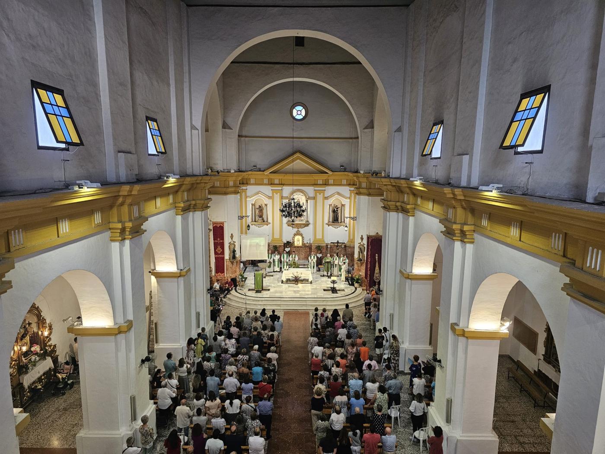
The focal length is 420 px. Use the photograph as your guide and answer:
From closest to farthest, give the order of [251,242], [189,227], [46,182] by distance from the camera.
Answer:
[46,182], [189,227], [251,242]

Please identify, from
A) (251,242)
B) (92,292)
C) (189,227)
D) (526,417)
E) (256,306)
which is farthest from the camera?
(251,242)

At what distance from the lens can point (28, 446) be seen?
9656mm

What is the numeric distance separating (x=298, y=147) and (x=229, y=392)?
59.8ft

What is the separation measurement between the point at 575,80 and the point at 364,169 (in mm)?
17331

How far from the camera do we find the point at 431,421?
10031 mm

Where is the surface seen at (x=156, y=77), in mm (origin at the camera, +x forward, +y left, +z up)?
(11664, 4076, 4160)

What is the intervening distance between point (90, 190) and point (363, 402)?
7.22m

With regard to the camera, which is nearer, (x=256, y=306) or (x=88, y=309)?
(x=88, y=309)

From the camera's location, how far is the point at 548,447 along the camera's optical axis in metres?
9.83

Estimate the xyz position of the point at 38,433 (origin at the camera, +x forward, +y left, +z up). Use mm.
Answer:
(10164, 6416, -5000)

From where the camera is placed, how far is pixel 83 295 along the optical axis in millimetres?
8422

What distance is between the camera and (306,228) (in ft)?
88.8

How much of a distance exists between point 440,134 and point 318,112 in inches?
613

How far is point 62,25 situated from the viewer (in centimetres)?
708

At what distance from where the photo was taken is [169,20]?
1253cm

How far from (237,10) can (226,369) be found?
37.0ft

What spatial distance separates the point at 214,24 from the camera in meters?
13.9

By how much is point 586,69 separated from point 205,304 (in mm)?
13317

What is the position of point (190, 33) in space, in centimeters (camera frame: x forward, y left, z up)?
(1391, 373, 642)

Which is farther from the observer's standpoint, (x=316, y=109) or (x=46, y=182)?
(x=316, y=109)

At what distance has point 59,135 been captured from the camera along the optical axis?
682cm

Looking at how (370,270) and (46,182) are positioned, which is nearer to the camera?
(46,182)
